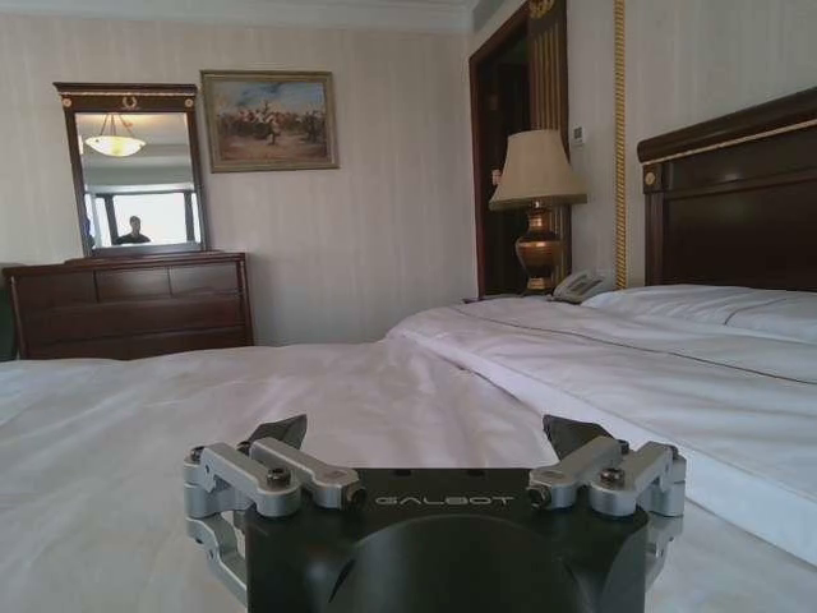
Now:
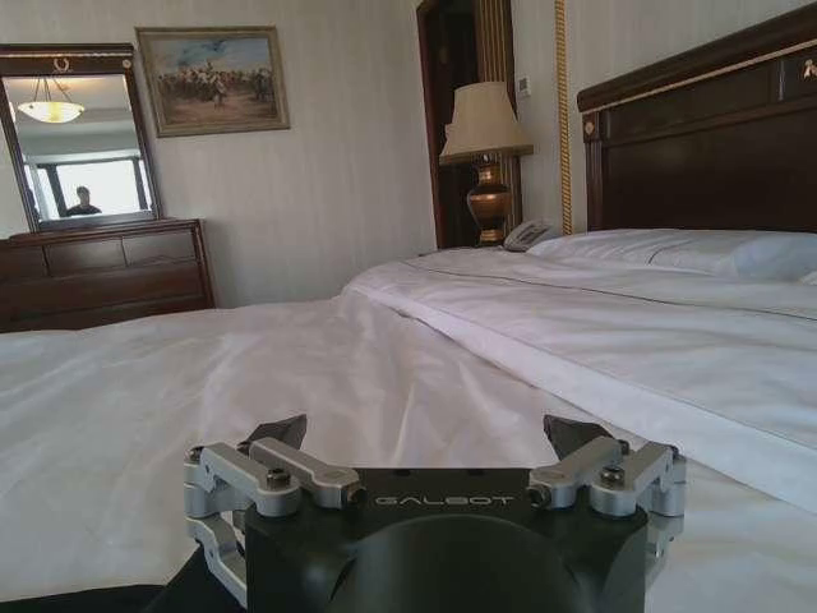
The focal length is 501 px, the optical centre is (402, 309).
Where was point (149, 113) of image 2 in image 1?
[206, 149]
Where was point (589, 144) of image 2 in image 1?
[649, 196]
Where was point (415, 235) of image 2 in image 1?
[457, 280]
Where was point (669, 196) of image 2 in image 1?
[739, 252]
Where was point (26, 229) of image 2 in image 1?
[80, 254]
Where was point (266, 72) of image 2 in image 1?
[319, 114]
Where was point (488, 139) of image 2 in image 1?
[540, 186]
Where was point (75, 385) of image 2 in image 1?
[116, 424]
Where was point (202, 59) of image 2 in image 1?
[260, 100]
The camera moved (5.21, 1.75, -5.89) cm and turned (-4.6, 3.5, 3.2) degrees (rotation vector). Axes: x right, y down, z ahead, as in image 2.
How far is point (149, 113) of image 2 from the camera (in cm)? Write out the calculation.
In image 1: (206, 149)
Lens distortion: small
Corrected for the turn = (206, 149) rotated by (4.6, -3.5, -3.2) degrees = (153, 111)
Disparity in x = 153 - 149 = 4 px, too small to triangulate
Estimated depth ~ 295.5 cm
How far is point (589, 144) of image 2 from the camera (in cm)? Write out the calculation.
In image 1: (649, 196)
Lens distortion: small
Corrected for the turn = (649, 196) rotated by (4.6, -3.5, -3.2) degrees = (609, 144)
Disparity in x = 609 - 589 = 20 px
Pixels from centre = 609 - 402 = 207 px
Depth = (focal length * move right - pixels from centre * move ahead) / disparity = (501 * 5.21 - 207 * (-5.89)) / 20 = (2610.21 - (-1219.23)) / 20 = 3829.44 / 20 = 191.5 cm
